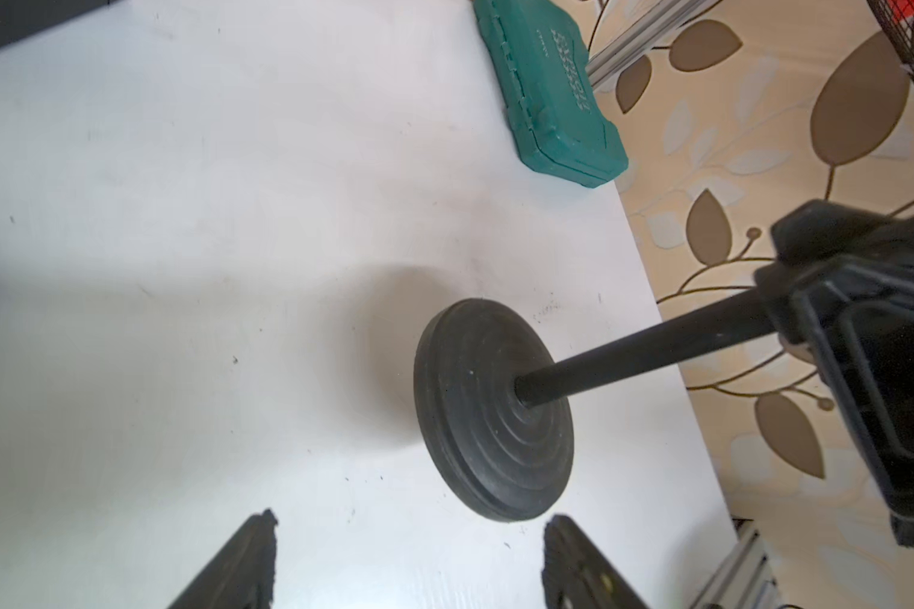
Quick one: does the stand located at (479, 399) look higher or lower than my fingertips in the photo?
higher
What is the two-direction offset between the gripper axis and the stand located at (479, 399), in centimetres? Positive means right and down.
(+3.4, +4.2)
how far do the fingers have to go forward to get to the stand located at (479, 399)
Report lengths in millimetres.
101
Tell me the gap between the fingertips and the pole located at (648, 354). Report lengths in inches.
5.2
